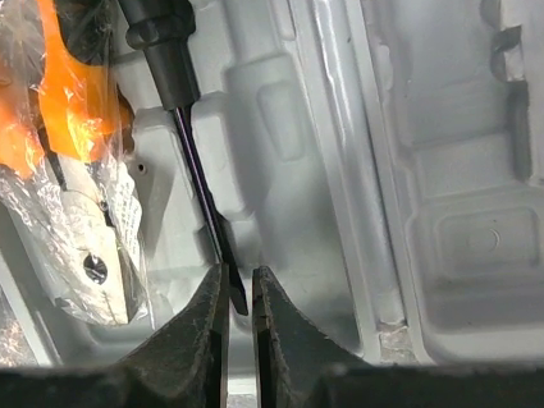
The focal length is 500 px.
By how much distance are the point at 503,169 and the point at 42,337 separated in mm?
159

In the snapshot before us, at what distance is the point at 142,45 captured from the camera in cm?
13.3

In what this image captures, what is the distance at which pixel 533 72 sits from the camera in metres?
0.125

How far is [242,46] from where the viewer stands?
0.457 feet

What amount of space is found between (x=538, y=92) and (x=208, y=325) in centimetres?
9.6

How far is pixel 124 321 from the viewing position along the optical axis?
0.544ft

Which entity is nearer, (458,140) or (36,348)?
(458,140)

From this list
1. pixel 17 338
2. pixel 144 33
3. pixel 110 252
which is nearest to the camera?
pixel 144 33

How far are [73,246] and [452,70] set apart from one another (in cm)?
12.5

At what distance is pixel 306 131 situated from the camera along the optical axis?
5.92 inches

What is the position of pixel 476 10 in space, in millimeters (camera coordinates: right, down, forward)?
(52, -49, 131)

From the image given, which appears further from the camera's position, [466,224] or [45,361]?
[45,361]

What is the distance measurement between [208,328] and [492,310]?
10.1 cm

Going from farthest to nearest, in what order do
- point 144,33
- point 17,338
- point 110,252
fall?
point 17,338
point 110,252
point 144,33

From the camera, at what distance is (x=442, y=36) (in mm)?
134

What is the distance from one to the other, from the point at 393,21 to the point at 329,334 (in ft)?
0.315

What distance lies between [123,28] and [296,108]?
2.11 inches

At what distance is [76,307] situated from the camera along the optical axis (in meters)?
0.171

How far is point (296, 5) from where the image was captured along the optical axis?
0.402 ft

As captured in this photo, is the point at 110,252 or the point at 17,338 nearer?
the point at 110,252

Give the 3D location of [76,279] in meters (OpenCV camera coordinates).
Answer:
(-0.065, 0.025, 0.164)

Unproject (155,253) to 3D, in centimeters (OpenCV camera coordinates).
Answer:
(-3.7, 1.6, 15.6)

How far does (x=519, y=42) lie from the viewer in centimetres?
12.5
